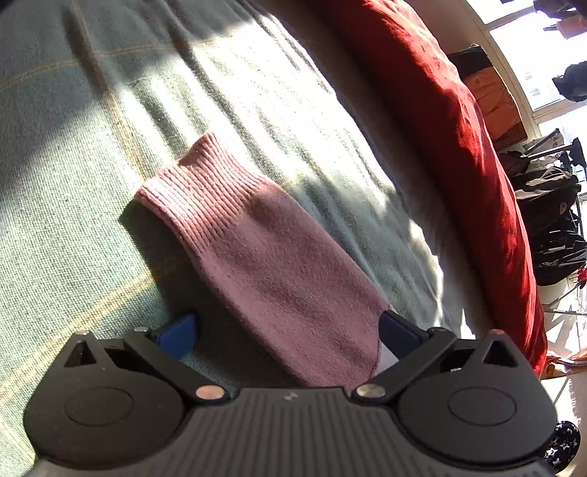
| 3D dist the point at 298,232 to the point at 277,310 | 0.058 meters |
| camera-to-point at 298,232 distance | 0.194 meters |
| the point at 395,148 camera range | 0.382 meters |
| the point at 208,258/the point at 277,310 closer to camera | the point at 208,258 |
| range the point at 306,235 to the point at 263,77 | 0.161 meters |
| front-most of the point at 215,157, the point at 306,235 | the point at 215,157 |
